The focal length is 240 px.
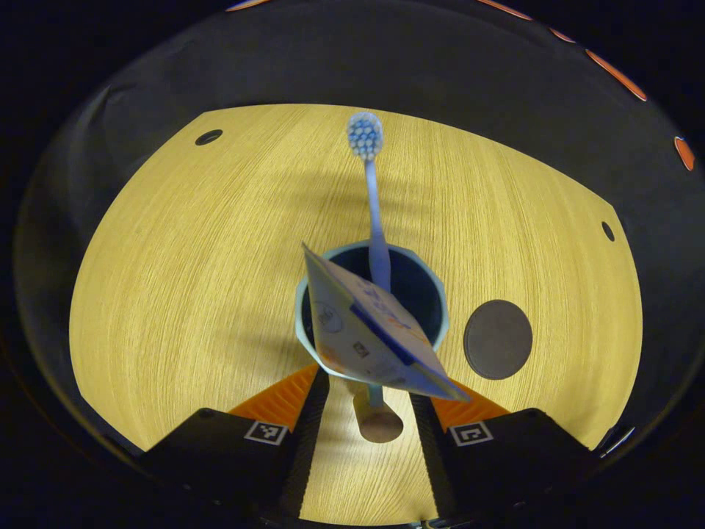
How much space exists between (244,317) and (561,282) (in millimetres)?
431

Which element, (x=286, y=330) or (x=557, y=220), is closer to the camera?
(x=286, y=330)

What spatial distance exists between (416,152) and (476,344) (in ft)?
1.083

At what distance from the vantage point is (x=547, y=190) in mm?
330

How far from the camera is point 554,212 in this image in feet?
1.015

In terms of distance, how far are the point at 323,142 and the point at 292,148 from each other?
0.052 meters

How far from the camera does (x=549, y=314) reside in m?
0.231

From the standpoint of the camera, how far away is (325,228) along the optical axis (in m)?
0.266

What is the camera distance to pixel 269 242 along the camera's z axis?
0.255 meters

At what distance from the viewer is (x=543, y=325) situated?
0.223 metres

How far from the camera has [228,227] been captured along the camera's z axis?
0.258 meters

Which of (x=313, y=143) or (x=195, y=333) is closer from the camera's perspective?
(x=195, y=333)

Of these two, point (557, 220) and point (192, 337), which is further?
point (557, 220)

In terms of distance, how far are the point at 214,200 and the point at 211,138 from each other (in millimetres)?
222

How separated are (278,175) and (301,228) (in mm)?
112

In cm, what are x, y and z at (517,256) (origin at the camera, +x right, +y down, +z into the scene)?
(22.4, -1.4, 26.3)

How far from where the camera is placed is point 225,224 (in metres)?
0.260

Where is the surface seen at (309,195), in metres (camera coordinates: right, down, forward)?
(-0.056, -0.101, 0.287)

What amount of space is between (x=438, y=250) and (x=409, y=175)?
0.461 ft

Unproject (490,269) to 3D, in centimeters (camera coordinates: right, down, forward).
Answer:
(16.6, 0.6, 24.9)

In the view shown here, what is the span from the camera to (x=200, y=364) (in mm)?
190
